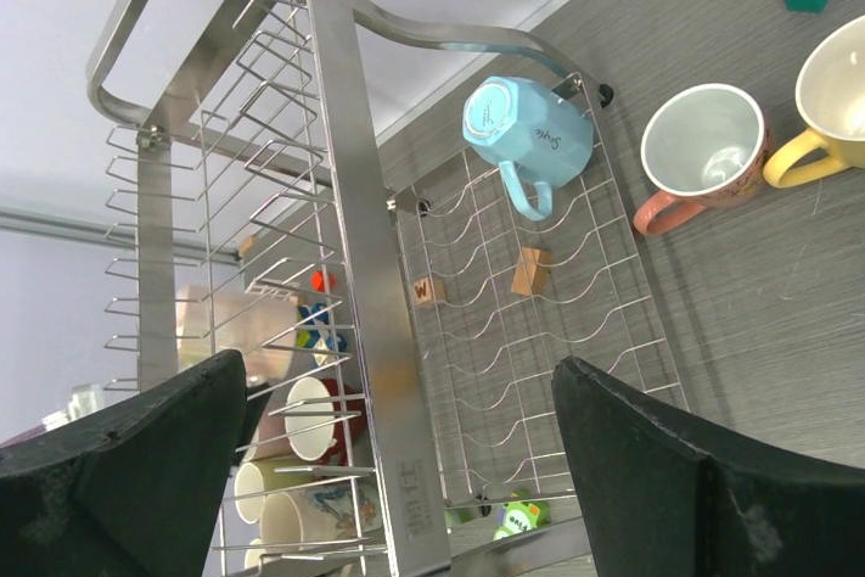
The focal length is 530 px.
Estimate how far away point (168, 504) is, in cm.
10.0
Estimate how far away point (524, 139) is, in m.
0.441
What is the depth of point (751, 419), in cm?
42.7
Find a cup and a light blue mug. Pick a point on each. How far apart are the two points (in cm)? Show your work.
Cup: at (706, 133), depth ≈ 42.4 cm
Light blue mug: at (527, 130), depth ≈ 43.7 cm
Gap in the image plane ≈ 14.3 cm
Depth gap = 43.7 − 42.4 = 1.3 cm
Distance = √(gap in the image plane² + depth gap²) = √(14.3² + 1.3²) = 14.4 cm
